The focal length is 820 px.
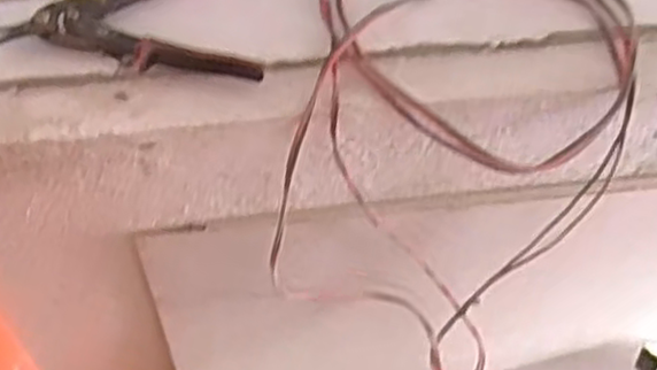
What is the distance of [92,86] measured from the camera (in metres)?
0.683

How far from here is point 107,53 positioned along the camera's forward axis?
672 millimetres

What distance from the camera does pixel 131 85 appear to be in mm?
685

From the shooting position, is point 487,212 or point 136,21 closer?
point 136,21

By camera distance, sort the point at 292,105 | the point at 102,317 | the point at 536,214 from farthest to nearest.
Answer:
the point at 102,317
the point at 536,214
the point at 292,105

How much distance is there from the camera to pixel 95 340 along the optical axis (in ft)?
3.412

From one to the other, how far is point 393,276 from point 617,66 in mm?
331

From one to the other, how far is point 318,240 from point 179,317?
0.656 ft

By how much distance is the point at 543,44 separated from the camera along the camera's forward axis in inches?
28.41

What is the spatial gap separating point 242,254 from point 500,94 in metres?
0.317

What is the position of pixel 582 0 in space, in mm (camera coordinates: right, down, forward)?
(225, -164, 735)

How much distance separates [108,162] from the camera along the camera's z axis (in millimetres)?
692

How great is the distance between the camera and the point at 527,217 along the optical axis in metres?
0.856

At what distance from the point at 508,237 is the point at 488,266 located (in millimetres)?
44

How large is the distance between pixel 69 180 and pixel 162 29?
158 millimetres

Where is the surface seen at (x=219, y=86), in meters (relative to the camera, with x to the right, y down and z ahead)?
(-0.091, -0.082, 0.679)

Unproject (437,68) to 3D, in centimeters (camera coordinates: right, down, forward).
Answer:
(9.3, -10.0, 70.6)

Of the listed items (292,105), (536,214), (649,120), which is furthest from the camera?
(536,214)

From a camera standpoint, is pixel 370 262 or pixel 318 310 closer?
pixel 370 262

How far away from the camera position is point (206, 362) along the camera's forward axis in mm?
1053

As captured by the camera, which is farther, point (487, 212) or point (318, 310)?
point (318, 310)

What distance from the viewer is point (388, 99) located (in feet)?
2.245

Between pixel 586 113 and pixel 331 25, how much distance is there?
0.776 feet
